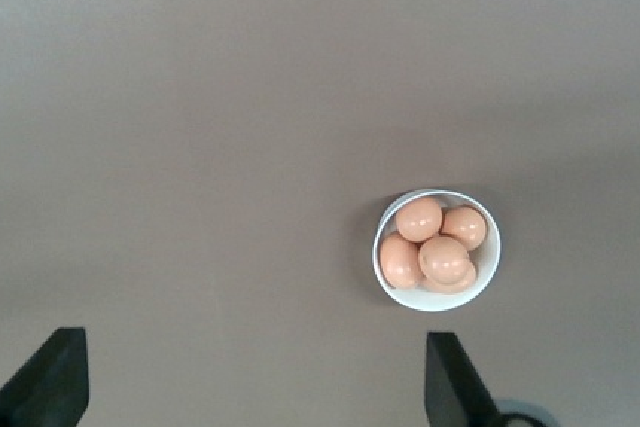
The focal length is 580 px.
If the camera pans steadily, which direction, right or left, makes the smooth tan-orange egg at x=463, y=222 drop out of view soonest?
Left.
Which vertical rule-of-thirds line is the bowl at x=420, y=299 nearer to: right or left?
Right.
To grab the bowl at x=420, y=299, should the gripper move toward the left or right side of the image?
Right.
